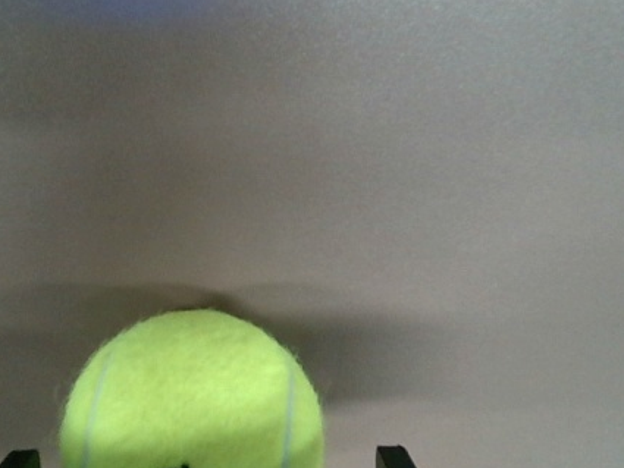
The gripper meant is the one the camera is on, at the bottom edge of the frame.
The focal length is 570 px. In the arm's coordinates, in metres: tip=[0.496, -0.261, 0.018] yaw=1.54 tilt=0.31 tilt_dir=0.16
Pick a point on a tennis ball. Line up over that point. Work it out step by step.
Tennis ball: pixel (193, 420)
Spot straight below the gripper: (210, 461)
Error right in the image ≈ -0.003 m
Error up in the image ≈ 0.036 m
Image right, in the arm's axes = (cos(yaw), sin(yaw)) = (cos(1.54), sin(1.54)) = (0.031, 1.000)
Image up, in the arm's axes = (-sin(yaw), cos(yaw)) = (-1.000, 0.031)
Move = error right * image right + error up * image up = -0.003 * (0.031, 1.000) + 0.036 * (-1.000, 0.031) = (-0.036, -0.002) m
Goal = tip + move = (0.496, -0.261) + (-0.036, -0.002) = (0.460, -0.263) m
Length of the move = sqrt((-0.036)^2 + (-0.002)^2) = 0.036 m
Lined up before the move (within 0.02 m)? 0.036 >= 0.02, so no
